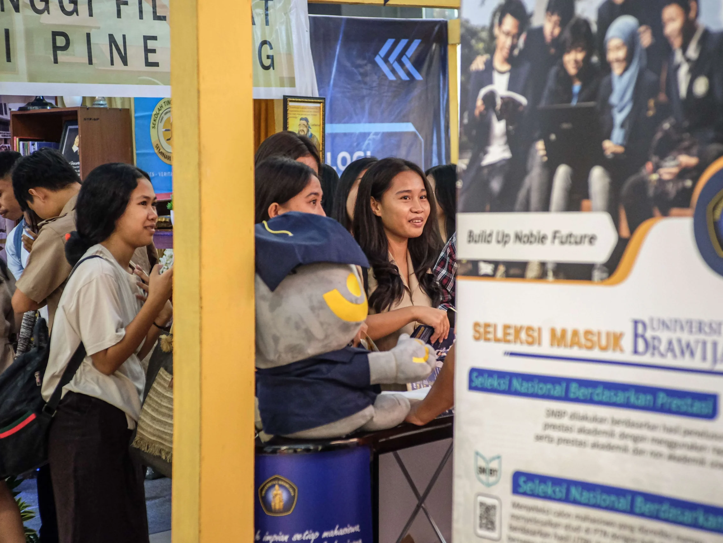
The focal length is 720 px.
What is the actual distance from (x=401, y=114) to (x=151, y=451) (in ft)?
13.3

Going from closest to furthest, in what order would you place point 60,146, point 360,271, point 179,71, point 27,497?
point 179,71 → point 360,271 → point 27,497 → point 60,146

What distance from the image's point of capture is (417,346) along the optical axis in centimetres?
213

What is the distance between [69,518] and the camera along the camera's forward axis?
2551 mm

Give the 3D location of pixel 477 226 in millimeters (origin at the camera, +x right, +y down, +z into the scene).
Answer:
(241, -94, 1489)

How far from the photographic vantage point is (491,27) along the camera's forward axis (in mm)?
1451

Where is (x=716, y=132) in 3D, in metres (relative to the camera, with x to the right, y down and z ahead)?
(0.59, -0.23, 1.20)

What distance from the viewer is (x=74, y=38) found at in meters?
3.86

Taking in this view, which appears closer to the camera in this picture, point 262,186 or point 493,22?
point 493,22

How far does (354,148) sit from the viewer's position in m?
5.75

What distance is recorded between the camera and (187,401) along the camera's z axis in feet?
6.25

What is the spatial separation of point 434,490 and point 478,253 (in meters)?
1.07

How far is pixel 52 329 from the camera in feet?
8.69

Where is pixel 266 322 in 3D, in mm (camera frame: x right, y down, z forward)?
(-268, 142, 2022)

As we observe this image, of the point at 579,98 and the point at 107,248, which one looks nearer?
the point at 579,98

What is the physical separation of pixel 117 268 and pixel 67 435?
0.62 metres

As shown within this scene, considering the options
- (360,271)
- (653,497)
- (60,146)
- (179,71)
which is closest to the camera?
(653,497)

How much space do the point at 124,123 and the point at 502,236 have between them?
16.6ft

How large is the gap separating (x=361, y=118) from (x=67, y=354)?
3680mm

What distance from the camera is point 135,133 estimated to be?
5.85 meters

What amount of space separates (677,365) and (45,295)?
2690mm

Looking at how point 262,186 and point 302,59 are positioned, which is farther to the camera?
point 302,59

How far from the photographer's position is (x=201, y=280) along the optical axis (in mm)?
1825
